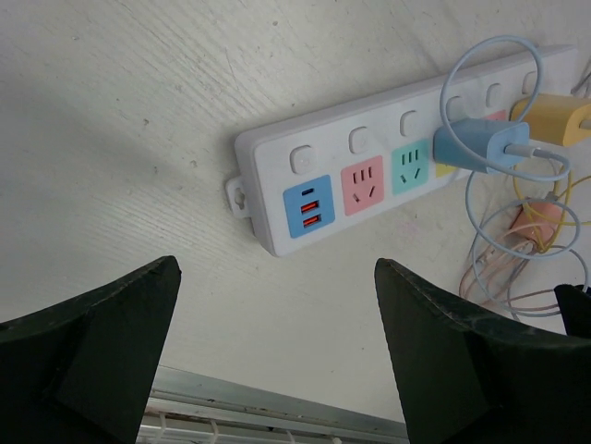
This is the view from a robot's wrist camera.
1. Select the object closer to the gripper's fingertips: the yellow charger or the plug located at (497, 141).
plug
2. From the camera's view, does the power strip sit to the right or to the left of the yellow charger?
left
